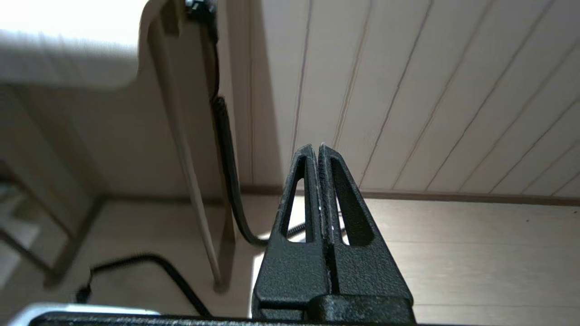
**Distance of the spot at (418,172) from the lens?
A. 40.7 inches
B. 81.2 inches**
A

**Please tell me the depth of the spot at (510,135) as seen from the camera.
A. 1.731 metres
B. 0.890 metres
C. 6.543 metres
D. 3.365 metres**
B

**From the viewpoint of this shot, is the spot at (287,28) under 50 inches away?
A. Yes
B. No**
A

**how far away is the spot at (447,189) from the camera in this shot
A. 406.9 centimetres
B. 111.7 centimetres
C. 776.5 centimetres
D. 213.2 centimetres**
B

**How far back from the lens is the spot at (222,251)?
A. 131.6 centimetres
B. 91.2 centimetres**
B

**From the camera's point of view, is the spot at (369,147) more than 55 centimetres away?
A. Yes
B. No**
A

